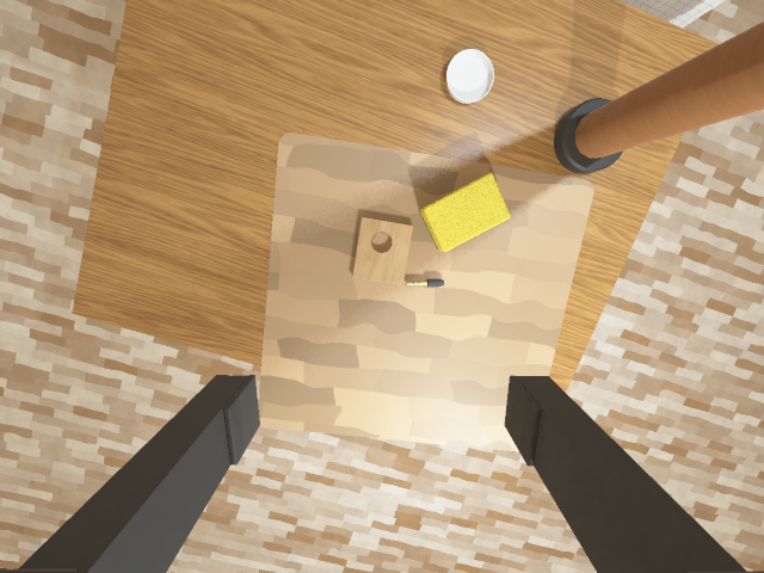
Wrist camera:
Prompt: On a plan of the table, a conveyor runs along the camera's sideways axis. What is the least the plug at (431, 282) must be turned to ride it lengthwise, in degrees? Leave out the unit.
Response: 0

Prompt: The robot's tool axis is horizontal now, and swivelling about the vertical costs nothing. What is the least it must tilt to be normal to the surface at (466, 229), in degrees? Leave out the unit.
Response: 90

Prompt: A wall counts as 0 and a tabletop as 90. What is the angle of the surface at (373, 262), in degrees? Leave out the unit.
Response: 90

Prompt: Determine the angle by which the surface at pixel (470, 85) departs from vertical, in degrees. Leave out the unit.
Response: 90

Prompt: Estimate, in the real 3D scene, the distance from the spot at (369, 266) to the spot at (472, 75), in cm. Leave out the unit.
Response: 28.0

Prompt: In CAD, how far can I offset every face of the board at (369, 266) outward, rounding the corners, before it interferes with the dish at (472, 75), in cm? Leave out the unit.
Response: 16.7

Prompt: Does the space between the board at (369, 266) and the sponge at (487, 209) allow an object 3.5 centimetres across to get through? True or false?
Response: false

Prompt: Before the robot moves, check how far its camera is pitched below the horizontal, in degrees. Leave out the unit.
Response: 80

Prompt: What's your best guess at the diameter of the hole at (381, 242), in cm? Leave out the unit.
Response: 2.9

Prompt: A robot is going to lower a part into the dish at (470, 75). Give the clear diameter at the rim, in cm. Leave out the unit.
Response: 5.8

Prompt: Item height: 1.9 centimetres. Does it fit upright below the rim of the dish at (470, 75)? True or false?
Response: false

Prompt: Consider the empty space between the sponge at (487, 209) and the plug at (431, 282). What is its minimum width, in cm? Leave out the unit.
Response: 4.0

